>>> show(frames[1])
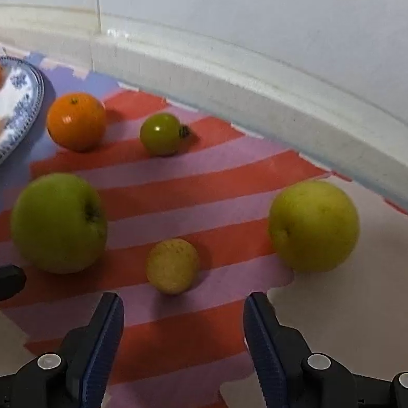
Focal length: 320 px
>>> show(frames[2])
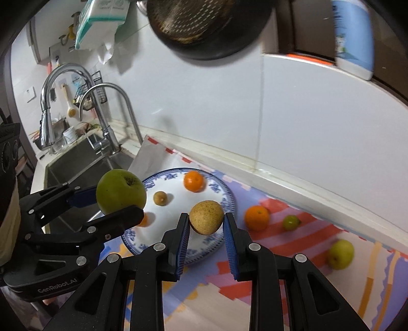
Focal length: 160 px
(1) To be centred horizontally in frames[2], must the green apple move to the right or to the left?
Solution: right
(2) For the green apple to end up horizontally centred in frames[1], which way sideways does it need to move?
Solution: right
